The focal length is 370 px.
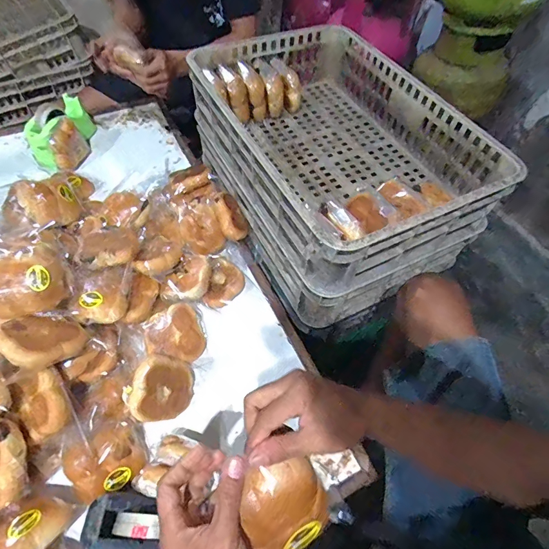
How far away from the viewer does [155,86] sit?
2.736 feet

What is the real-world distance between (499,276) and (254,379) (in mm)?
820

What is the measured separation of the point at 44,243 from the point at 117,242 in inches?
4.82

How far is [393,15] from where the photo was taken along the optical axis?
43.09 inches

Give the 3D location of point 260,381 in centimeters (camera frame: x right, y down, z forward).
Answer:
(-2.8, 20.6, 71.0)

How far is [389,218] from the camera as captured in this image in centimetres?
59.8

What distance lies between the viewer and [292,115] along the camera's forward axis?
872 millimetres

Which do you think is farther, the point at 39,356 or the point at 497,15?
the point at 497,15

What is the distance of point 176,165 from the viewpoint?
0.99 metres

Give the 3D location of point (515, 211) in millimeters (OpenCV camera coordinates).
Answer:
(765, -199, 1164)

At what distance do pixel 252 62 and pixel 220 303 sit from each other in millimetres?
546

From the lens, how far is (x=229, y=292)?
0.75 m

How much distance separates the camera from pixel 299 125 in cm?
85.6

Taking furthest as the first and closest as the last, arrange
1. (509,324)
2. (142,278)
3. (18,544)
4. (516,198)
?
(516,198) > (509,324) > (142,278) > (18,544)

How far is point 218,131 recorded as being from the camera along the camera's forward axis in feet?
2.50

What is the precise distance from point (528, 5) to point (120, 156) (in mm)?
970

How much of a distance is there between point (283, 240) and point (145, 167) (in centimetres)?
54.3

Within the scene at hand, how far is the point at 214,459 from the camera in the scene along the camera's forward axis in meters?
0.39

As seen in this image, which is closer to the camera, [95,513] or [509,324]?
[95,513]

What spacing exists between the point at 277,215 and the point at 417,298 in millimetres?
267

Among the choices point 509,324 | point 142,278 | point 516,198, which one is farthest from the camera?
point 516,198

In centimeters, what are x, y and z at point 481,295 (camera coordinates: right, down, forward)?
(58.9, 6.0, 104.5)

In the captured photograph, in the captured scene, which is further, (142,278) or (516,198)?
(516,198)
